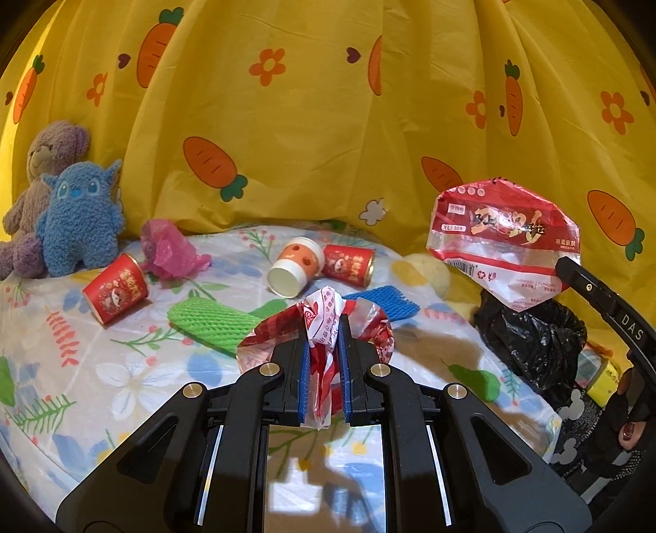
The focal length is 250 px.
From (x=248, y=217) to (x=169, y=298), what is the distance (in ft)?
0.838

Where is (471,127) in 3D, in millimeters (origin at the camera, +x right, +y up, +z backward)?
(322, 291, -419)

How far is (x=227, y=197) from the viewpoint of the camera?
0.487 metres

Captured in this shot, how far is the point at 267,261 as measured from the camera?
45.0 cm

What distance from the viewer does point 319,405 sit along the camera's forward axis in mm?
97

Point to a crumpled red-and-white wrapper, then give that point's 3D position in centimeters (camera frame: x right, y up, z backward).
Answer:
[324, 327], at (0.0, -3.0, -10.7)

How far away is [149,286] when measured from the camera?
31.2 cm

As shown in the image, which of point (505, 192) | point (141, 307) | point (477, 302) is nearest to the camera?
point (505, 192)

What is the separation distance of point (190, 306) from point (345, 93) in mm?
406

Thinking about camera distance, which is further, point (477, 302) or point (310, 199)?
point (477, 302)

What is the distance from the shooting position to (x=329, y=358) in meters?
0.101

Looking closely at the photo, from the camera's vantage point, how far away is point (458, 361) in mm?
288

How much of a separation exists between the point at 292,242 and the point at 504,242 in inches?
12.03

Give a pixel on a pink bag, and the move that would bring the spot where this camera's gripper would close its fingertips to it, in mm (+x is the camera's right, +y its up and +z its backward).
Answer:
(172, 249), offset (-221, 51, -185)

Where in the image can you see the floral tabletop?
(122,377)

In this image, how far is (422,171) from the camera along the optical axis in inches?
22.95

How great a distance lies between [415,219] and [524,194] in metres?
0.472

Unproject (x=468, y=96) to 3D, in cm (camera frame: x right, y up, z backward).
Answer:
(30.5, 34.9, -37.9)

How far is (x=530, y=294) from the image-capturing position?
5.89 inches

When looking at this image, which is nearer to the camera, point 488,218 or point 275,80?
point 488,218
